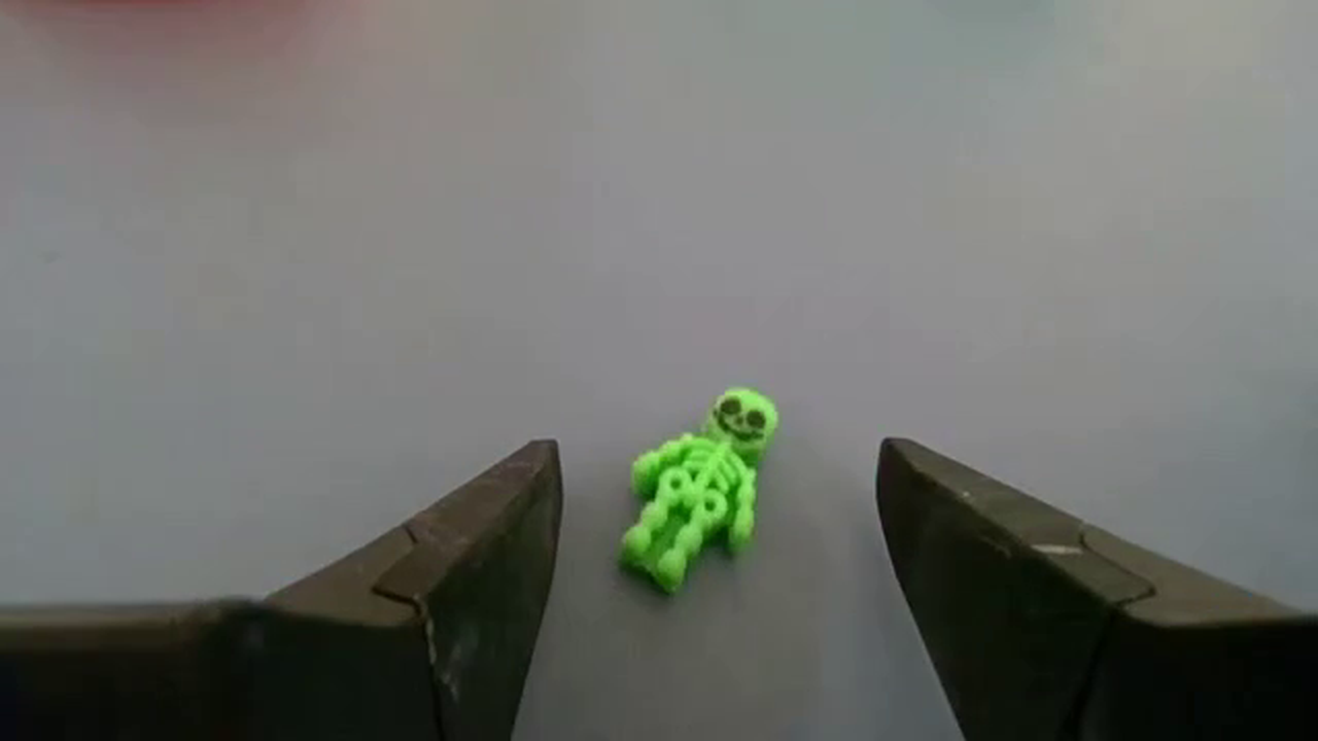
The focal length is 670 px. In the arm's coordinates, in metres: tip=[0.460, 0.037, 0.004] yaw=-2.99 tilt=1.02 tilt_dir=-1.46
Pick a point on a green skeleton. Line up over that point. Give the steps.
Green skeleton: pixel (701, 501)
Where the gripper would land: (721, 482)
Error right in the picture ~ -0.005 m
Error up in the picture ~ -0.004 m
Picture right, in the arm's axes = (cos(yaw), sin(yaw)) = (cos(-2.99), sin(-2.99)) = (-0.989, -0.151)
Picture up, in the arm's axes = (-sin(yaw), cos(yaw)) = (0.151, -0.989)
Move = error right * picture right + error up * picture up = -0.005 * (-0.989, -0.151) + (-0.004) * (0.151, -0.989) = (0.004, 0.005) m
Target = tip + move = (0.460, 0.037) + (0.004, 0.005) = (0.464, 0.042) m
Length of the move = sqrt(0.004**2 + 0.005**2) = 0.006 m
Lined up before the move (within 0.02 m)? 0.006 < 0.02, so yes
